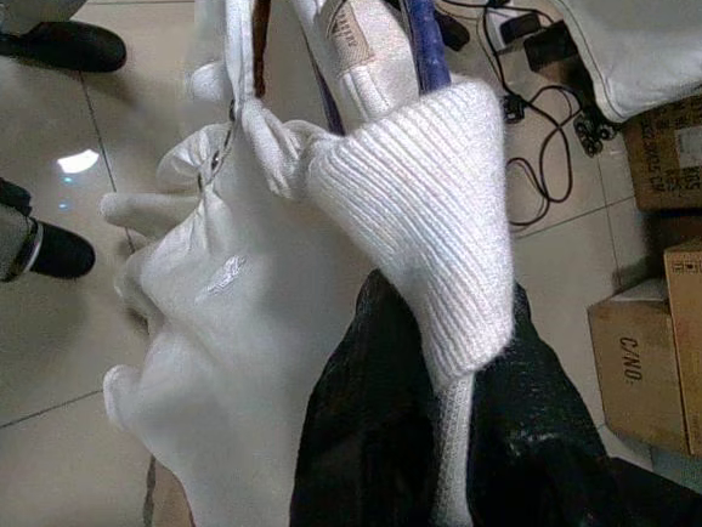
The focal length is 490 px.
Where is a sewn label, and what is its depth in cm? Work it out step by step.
Pixel: (697, 147)
Edges: (694, 126), (700, 165)
Size in pixels = √((700 − 694)² + (165 − 126)²) = 39 px
Actual size ≈ 9.5 cm
Distance from the camera = focal length × actual size ÷ size in pixels = 490 × 9.5 ÷ 39 = 119.4 cm
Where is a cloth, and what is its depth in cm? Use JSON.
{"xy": [662, 17], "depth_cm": 56.0}
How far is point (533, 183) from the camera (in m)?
1.137
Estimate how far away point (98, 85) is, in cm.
73.7
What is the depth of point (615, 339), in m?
1.148
